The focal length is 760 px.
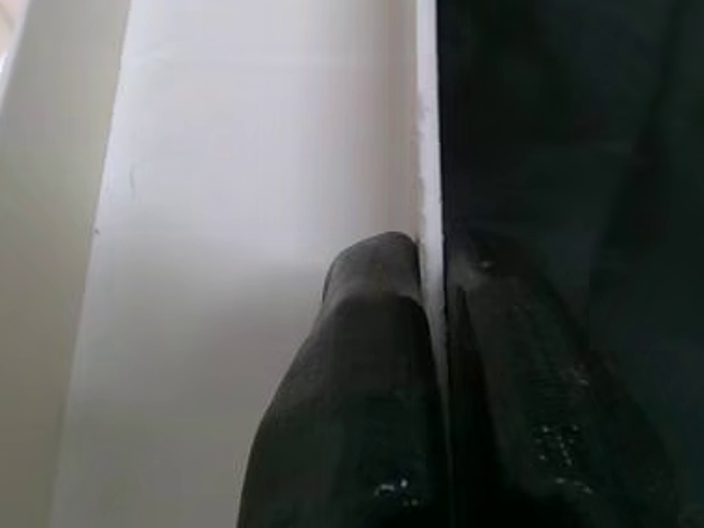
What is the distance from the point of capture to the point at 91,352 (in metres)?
0.151

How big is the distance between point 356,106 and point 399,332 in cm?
10.5

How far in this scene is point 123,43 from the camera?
0.182 m

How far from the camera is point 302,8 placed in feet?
0.590

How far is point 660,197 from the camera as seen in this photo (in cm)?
15.7

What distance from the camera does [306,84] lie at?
6.73 inches

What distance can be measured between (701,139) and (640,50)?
1.00 inches

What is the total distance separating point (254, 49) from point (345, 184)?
0.045 m

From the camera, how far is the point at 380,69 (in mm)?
168

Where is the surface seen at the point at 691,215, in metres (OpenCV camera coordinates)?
(0.071, -0.010, 0.155)

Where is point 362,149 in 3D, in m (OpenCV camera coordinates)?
(0.002, -0.025, 0.164)

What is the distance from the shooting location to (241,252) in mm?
158

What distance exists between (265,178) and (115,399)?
0.180 feet

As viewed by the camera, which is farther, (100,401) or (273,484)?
(100,401)

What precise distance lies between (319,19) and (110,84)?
0.170ft

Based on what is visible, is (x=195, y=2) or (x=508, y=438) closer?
(x=508, y=438)

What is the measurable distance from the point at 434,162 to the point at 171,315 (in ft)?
0.266

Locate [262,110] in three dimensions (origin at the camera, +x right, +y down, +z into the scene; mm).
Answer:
(-21, -36, 172)

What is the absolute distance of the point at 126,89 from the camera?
177 millimetres

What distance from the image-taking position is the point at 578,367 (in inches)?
2.62
